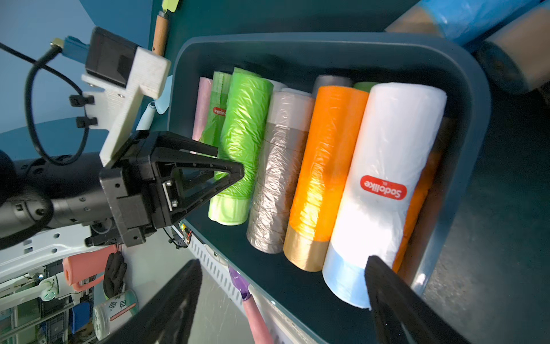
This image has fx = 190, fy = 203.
Q: Which is the more faraway one, the grey roll at (291, 108) or the white roll at (404, 111)?
a) the grey roll
b) the white roll
A: a
Q: What would a ruler say the white roll at (404, 111) is, lengthwise?
a) 6.8 centimetres
b) 14.6 centimetres
c) 31.3 centimetres
A: b
Q: Depth comparison between the orange roll at (341, 103) and the green roll at (251, 90): which is farther?
a) the orange roll
b) the green roll
A: b
